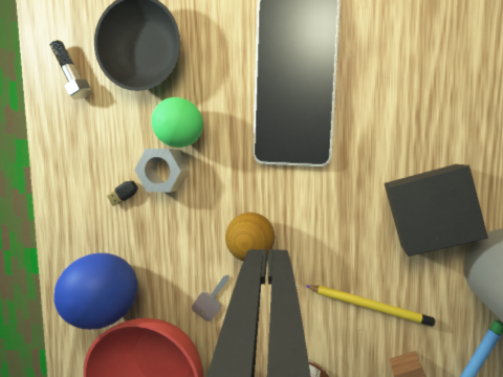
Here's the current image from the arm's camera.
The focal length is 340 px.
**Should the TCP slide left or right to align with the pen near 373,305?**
Right.

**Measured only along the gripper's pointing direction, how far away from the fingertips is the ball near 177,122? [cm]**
16.1 cm.

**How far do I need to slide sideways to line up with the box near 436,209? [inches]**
4.8 in right.

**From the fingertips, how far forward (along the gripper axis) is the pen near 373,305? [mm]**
98 mm.

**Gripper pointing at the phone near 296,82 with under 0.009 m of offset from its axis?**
No.

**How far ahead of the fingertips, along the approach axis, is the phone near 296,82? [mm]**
193 mm.

